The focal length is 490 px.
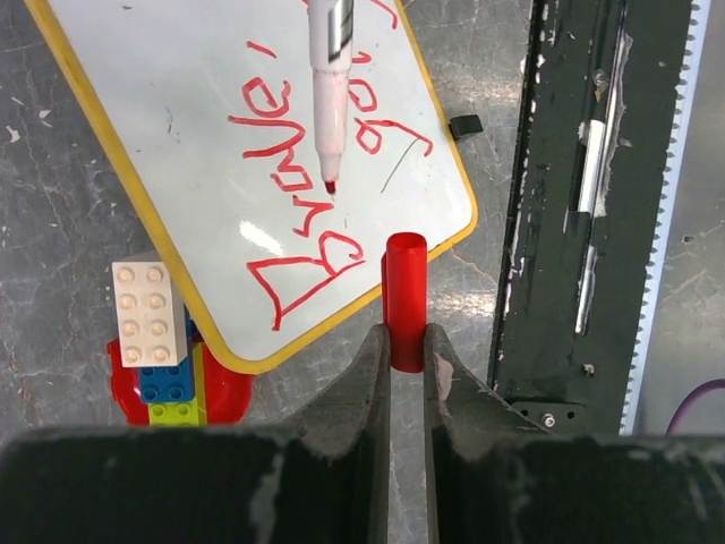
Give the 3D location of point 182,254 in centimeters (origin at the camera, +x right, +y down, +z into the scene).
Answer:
(-7.4, -0.7, 21.1)

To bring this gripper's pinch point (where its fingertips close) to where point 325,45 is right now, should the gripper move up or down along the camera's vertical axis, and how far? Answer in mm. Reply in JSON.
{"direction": "up", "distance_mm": 70}

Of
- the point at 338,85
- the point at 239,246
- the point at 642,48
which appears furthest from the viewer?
the point at 642,48

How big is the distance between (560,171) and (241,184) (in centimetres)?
24.7

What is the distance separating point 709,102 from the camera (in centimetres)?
35.2

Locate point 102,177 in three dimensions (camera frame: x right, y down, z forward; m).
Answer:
(-0.181, -0.066, 0.362)

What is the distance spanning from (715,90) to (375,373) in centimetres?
40.1

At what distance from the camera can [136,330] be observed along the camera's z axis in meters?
0.299

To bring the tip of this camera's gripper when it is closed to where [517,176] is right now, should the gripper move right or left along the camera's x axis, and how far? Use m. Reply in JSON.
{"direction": "right", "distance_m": 0.106}

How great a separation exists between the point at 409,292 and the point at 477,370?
28.2 cm

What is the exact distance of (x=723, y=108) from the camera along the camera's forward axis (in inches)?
13.89

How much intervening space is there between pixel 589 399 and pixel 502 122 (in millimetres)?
236

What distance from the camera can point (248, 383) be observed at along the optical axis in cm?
36.0

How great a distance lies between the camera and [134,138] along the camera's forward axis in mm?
205

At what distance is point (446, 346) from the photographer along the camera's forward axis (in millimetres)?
119

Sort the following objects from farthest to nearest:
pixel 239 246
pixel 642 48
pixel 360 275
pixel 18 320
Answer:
pixel 18 320
pixel 642 48
pixel 360 275
pixel 239 246

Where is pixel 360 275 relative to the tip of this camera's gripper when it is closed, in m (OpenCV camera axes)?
(-0.014, -0.017, 0.120)

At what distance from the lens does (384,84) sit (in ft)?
0.989

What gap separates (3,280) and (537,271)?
0.391 m

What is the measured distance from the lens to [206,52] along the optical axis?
0.230m

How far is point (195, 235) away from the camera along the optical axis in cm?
21.6

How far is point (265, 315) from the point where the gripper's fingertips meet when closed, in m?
0.101

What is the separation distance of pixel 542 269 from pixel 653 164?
119 mm

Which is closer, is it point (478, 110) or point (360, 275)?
point (360, 275)

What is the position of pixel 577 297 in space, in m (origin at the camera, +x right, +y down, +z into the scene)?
(0.173, 0.020, 0.377)

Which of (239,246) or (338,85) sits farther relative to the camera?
(239,246)
